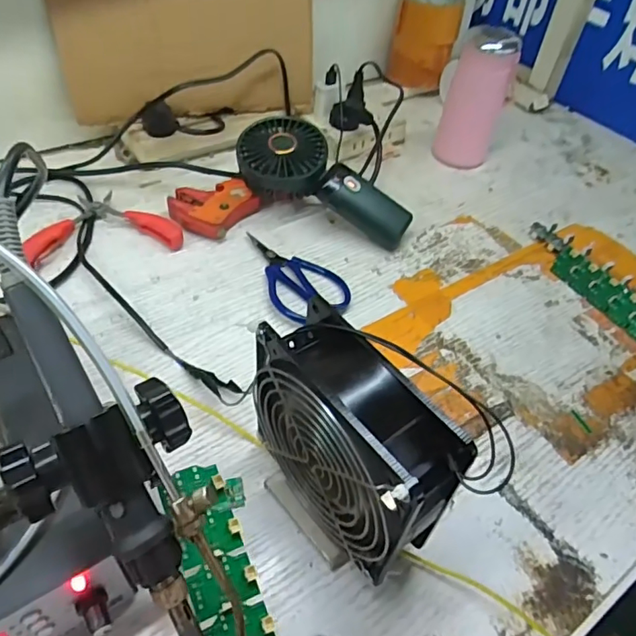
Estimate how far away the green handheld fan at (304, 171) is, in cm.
52.0
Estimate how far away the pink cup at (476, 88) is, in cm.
60.6
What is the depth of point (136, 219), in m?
0.490
